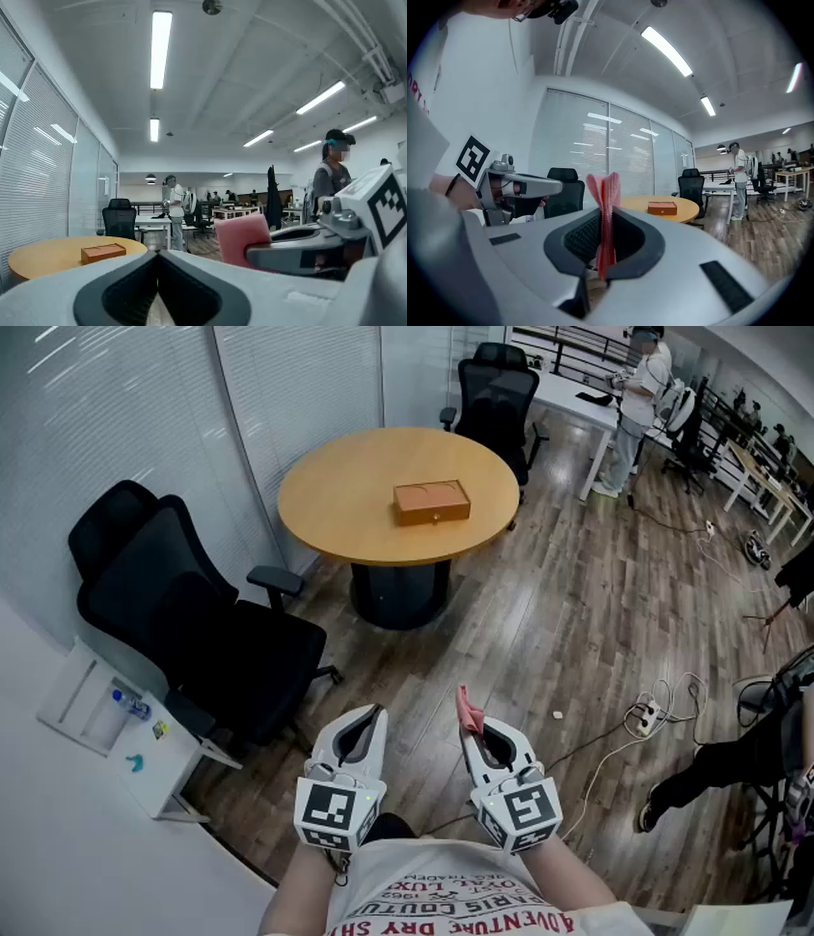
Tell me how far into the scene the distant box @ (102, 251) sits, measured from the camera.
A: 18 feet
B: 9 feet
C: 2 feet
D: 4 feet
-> C
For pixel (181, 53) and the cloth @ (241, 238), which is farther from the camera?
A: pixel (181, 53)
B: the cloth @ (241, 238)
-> A
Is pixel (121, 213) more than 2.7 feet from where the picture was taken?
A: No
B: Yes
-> B
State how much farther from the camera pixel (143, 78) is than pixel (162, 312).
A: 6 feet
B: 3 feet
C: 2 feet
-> A
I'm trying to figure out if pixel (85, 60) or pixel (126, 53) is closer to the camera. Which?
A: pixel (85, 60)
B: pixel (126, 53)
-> A
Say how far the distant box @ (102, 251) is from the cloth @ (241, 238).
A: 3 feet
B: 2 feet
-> A
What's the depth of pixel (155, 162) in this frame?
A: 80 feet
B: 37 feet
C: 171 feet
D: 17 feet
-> D
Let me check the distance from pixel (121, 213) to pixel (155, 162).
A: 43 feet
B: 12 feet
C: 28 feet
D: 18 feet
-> B
